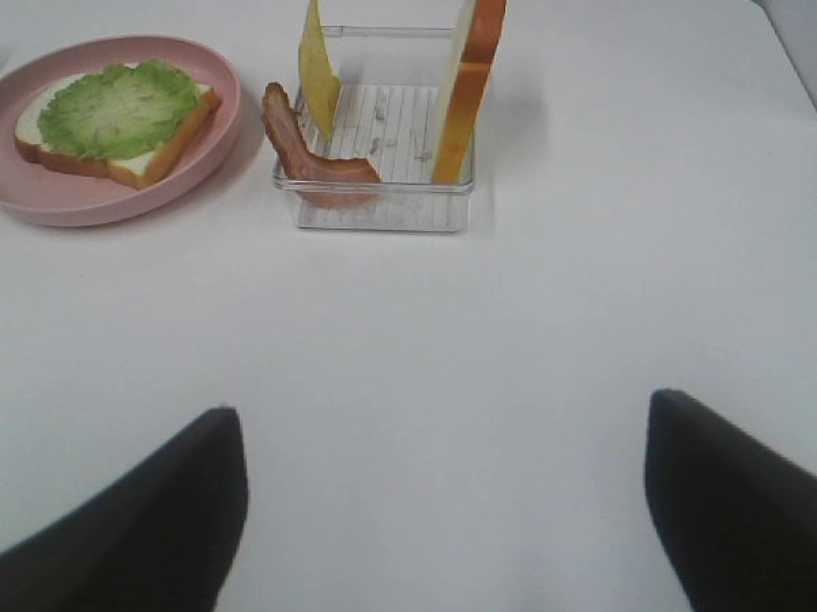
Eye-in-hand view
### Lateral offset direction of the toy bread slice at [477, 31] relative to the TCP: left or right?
right

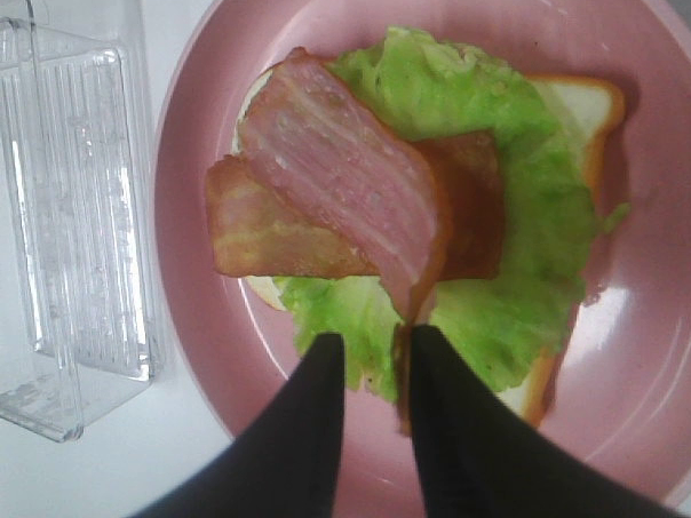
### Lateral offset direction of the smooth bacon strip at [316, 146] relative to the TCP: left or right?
left

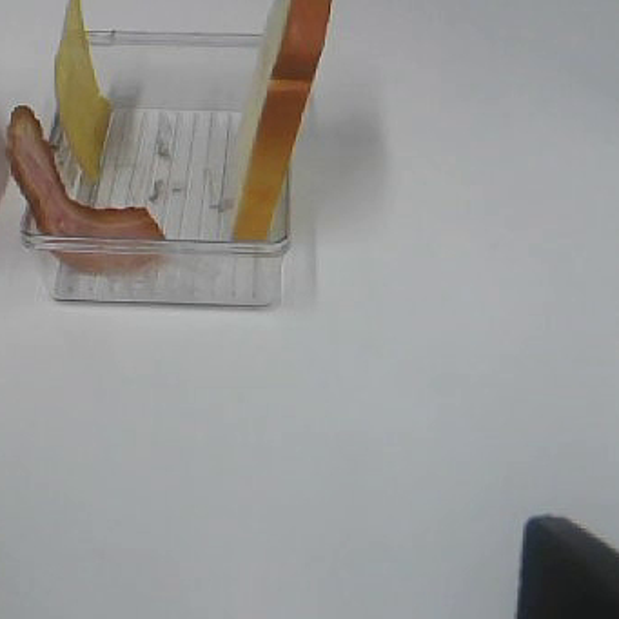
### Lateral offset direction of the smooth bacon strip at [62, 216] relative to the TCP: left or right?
left

